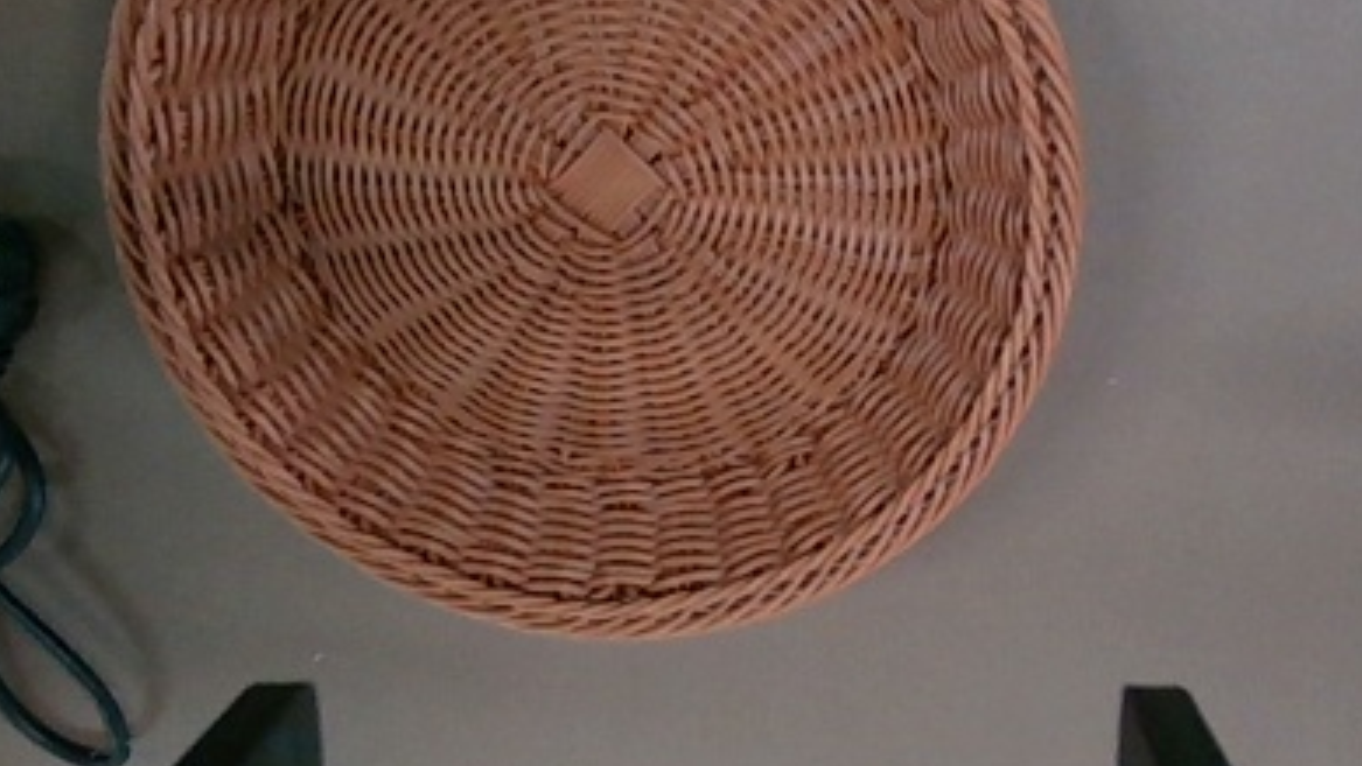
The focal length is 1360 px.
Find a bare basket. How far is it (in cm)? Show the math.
Position in the image: (596, 159)
Endpoints: (114, 215), (1071, 109)
Size in pixels = sqrt((1071 - 114)^2 + (215 - 109)^2) = 963 px
Actual size: about 29.0 cm
Distance from the camera = focal length * actual size / size in pixels = 1360 * 29.0 / 963 = 41.0 cm
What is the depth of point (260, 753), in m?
0.133
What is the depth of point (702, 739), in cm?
53.5
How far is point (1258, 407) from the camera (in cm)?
48.1
